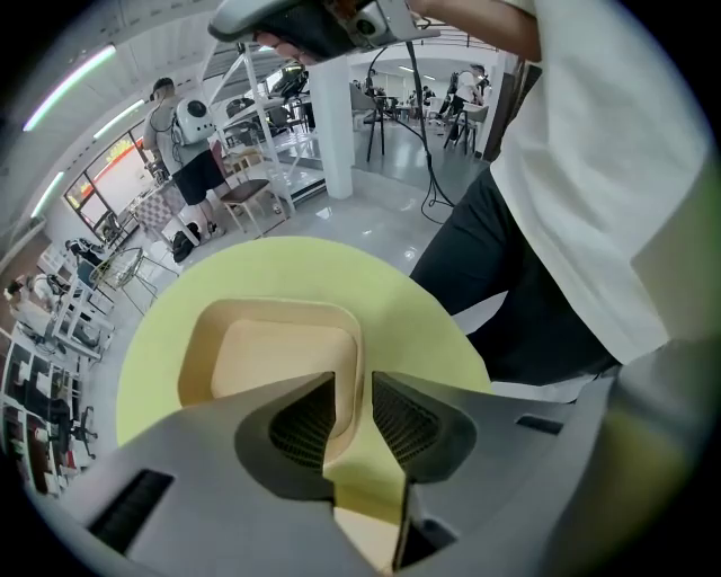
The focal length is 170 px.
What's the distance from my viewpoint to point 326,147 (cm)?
121.9

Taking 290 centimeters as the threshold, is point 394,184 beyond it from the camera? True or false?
False

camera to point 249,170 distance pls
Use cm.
236.2

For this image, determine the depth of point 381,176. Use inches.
50.8

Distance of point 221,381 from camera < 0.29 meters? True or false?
True

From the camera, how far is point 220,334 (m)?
0.136

